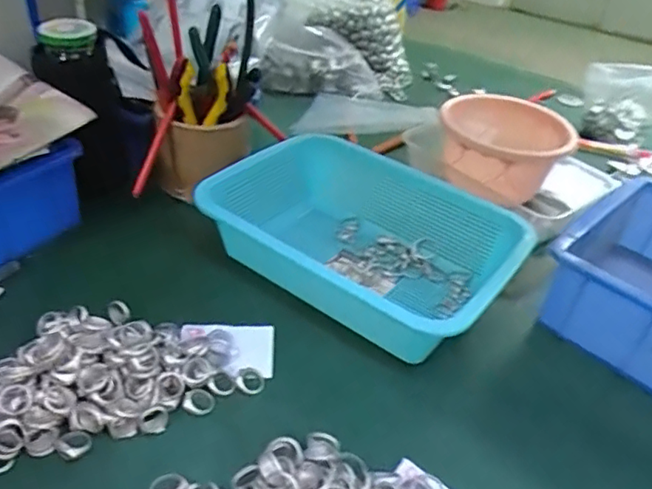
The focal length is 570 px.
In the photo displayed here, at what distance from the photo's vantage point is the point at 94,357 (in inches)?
15.75

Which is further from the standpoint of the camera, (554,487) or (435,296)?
(435,296)

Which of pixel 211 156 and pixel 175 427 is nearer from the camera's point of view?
pixel 175 427

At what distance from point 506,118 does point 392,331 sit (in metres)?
0.347

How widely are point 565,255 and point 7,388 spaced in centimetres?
42.6

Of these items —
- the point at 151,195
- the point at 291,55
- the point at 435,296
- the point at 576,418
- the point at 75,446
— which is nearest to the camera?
the point at 75,446

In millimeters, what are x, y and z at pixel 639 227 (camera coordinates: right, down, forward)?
(324, -18, 585)

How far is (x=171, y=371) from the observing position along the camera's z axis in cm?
41.2

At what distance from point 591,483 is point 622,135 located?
0.542m

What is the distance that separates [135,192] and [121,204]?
0.020m

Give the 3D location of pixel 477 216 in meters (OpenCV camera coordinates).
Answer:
(0.144, -0.026, 0.536)

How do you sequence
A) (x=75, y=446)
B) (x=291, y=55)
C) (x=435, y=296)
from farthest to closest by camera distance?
(x=291, y=55) > (x=435, y=296) > (x=75, y=446)

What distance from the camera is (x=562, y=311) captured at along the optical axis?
0.485 m

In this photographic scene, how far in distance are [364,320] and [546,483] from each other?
17.7cm

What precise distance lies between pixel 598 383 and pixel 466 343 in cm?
10.9

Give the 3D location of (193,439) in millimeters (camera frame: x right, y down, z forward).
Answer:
(-94, 138, 400)

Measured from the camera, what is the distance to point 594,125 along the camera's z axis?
0.803 meters

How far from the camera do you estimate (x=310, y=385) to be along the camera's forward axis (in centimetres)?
44.5

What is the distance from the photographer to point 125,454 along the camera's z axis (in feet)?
1.249

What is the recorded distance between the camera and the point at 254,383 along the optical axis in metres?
0.433

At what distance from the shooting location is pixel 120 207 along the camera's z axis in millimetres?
578

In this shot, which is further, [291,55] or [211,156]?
[291,55]

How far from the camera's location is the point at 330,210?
60.5cm
